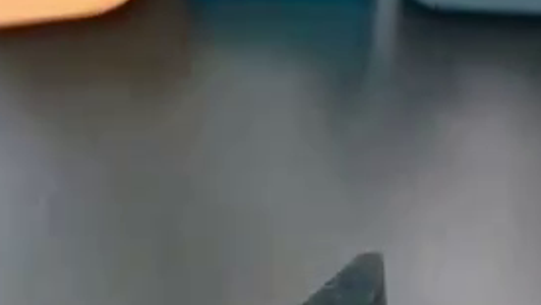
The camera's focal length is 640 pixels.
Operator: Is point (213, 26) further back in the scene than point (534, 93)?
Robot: yes
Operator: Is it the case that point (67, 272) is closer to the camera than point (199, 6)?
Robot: yes
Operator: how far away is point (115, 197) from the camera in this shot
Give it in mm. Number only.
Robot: 350
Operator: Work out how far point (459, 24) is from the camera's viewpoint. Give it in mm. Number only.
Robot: 359
